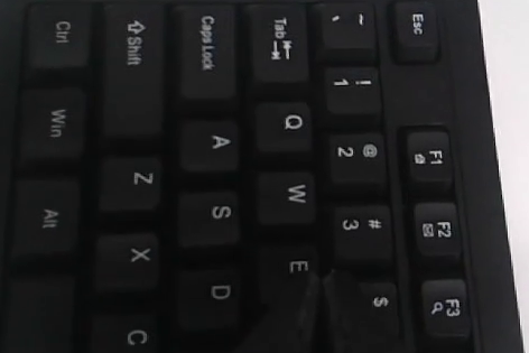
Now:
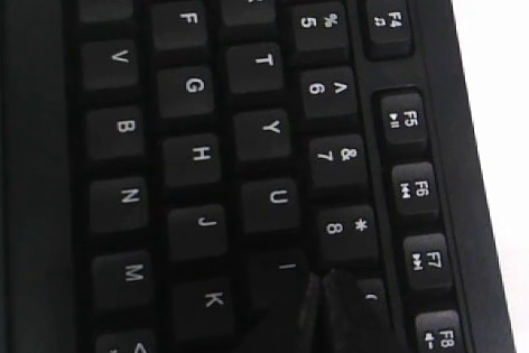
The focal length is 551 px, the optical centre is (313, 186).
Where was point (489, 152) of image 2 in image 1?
out of view
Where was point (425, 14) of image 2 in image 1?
out of view
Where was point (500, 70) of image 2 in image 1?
out of view
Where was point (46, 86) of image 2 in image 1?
out of view
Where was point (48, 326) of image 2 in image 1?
out of view
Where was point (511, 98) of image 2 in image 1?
out of view
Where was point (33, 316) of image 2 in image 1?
out of view
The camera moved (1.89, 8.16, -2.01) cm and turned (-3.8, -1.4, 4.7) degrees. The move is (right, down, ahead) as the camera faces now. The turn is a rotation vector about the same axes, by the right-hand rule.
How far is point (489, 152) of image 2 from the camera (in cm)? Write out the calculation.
Match in image 1: out of view, so can't triangulate
Estimated depth ≈ 17.2 cm
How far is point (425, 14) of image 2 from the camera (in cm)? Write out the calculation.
Match in image 1: out of view, so can't triangulate
Estimated depth ≈ 15.6 cm
